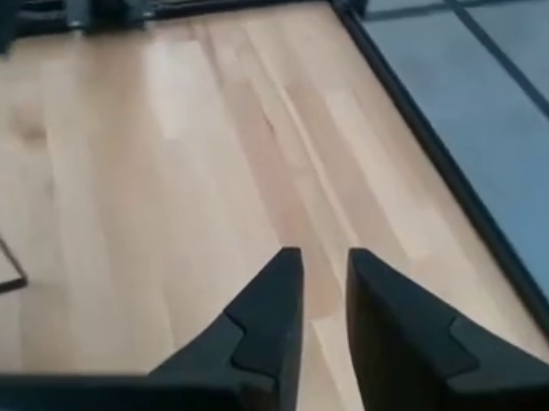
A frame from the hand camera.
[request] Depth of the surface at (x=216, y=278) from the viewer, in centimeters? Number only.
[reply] 56.2
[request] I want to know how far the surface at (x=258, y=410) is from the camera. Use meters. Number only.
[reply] 0.037
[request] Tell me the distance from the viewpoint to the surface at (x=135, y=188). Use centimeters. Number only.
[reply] 61.6
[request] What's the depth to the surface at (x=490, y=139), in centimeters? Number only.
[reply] 188.8
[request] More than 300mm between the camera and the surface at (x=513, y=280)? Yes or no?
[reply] Yes.
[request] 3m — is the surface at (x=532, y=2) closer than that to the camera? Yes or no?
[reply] Yes.
